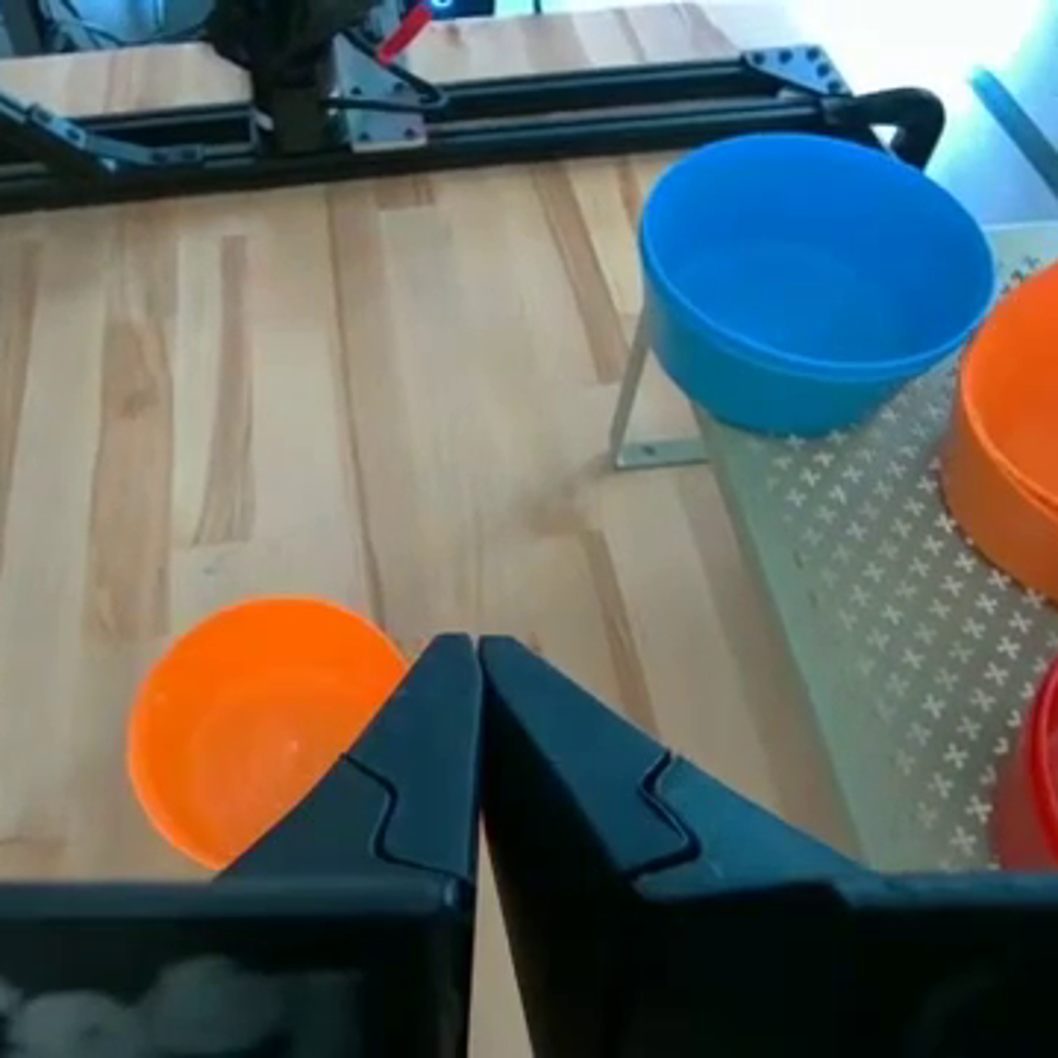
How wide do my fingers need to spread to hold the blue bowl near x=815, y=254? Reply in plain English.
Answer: That'd be about 4.4in.
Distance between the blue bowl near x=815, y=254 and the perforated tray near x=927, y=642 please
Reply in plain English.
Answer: About 6.4in apart.
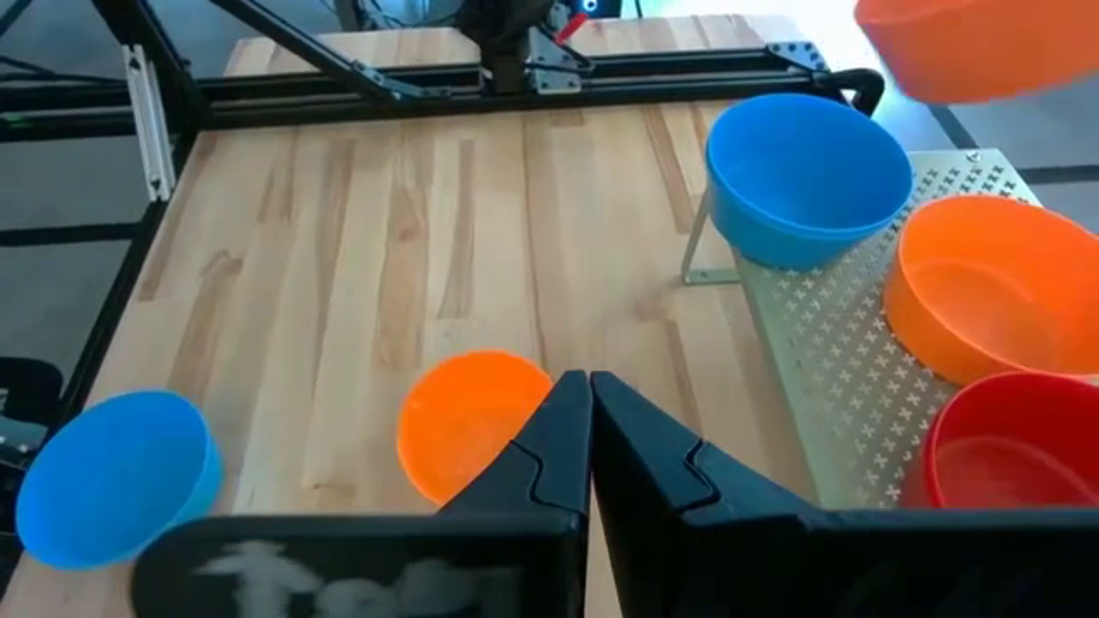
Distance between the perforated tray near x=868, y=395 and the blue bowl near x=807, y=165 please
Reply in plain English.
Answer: About 6.4in apart.
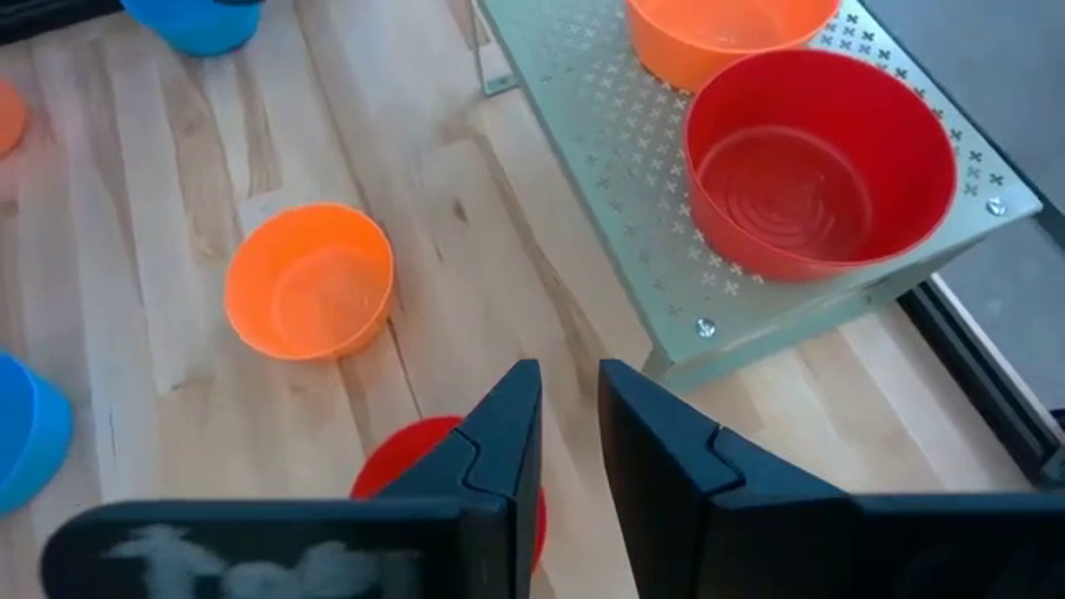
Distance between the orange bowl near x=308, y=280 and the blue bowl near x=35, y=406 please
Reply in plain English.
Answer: About 7.4in apart.
